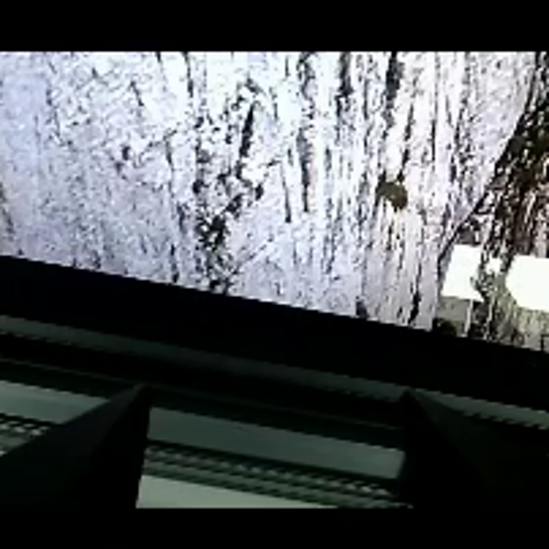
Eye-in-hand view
- How far is pixel (x=379, y=284) from me, looking through this camera, in centimetres? No need to be exact. Answer in a sentence.
- I'd estimate 36 cm.
- Depth estimate for pixel (x=251, y=137), please. [centimetres] No need to be exact. Tell me briefly.
- Around 32 cm.
- Can you tell if pixel (x=188, y=379) is closer to the camera than pixel (x=417, y=232)? (yes/no)
- no
- Please report the distance between the lens and pixel (x=392, y=180). [centimetres] No need to be exact. Tell me briefly.
- 33 cm or so.
- If I'm looking through this camera, how far away is pixel (x=58, y=422), in centimetres? No need to be exact. Tell me briefly.
- Depth: 41 cm.
- Estimate how far from the lens pixel (x=175, y=91) is. [centimetres] No need to be exact. Answer in a sentence.
- It's 32 cm away.
